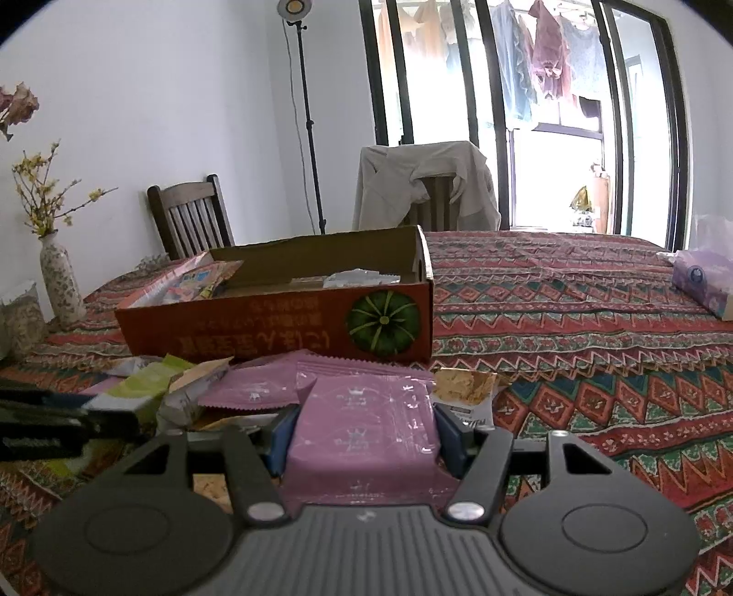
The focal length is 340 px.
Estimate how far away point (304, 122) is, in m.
1.562
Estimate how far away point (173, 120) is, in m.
0.890
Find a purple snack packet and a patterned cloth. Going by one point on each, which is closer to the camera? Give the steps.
Purple snack packet: pixel (365, 444), depth: about 10.7 cm
Patterned cloth: pixel (607, 355), depth: about 25.2 cm
Compare the depths: 10.7 < 25.2
Closer: purple snack packet
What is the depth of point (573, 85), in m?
1.969
